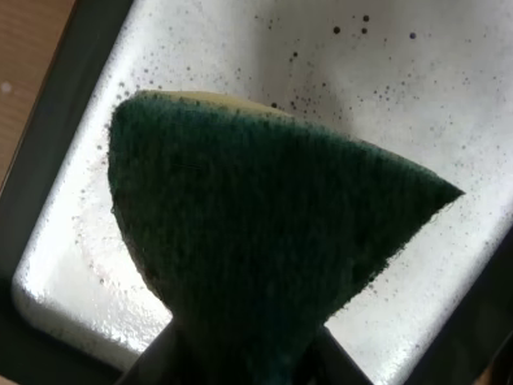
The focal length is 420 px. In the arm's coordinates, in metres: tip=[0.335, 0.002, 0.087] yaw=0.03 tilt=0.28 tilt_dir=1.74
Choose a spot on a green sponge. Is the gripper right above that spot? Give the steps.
Green sponge: pixel (256, 242)
Where the gripper would land: (243, 339)
Error right in the picture ≈ 0.003 m
Error up in the picture ≈ 0.029 m
Picture right, in the arm's axes = (cos(yaw), sin(yaw)) = (cos(0.03), sin(0.03)) = (1.000, 0.030)
Picture up, in the arm's axes = (-sin(yaw), cos(yaw)) = (-0.030, 1.000)
Move = error right × picture right + error up × picture up = 0.003 × (1.000, 0.030) + 0.029 × (-0.030, 1.000) = (0.002, 0.029) m
Target = tip + move = (0.335, 0.002) + (0.002, 0.029) = (0.337, 0.031) m
Distance to move = √(0.002² + 0.029²) = 0.029 m
Lined up (within 0.02 m)? 0.029 ≥ 0.02, so no
